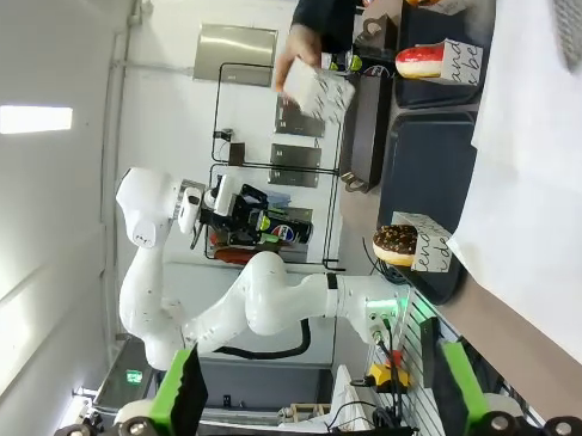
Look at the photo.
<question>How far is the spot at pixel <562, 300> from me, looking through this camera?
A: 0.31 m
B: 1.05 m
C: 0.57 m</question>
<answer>A: 0.31 m</answer>
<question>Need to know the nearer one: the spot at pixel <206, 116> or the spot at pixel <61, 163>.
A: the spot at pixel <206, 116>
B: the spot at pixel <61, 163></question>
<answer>B: the spot at pixel <61, 163></answer>
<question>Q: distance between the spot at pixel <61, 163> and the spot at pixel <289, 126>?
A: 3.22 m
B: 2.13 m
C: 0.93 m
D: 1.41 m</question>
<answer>B: 2.13 m</answer>
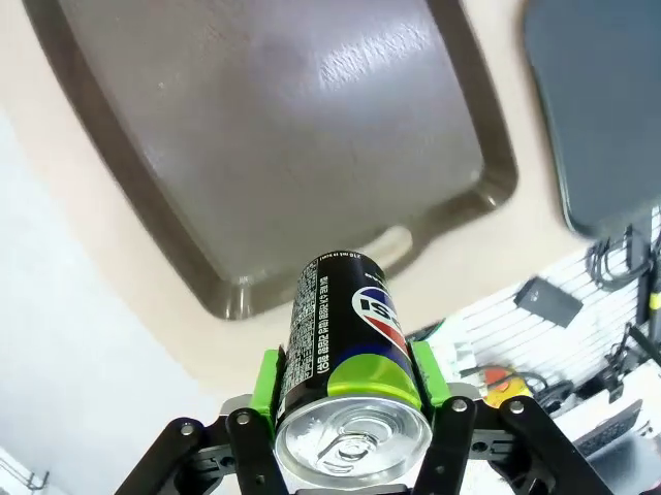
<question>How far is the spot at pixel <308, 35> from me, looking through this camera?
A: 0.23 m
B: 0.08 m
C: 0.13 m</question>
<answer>A: 0.23 m</answer>
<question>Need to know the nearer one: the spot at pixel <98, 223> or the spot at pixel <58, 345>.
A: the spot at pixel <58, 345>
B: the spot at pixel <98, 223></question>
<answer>B: the spot at pixel <98, 223></answer>
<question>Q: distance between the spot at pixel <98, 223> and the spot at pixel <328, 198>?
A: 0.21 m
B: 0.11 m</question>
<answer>A: 0.21 m</answer>
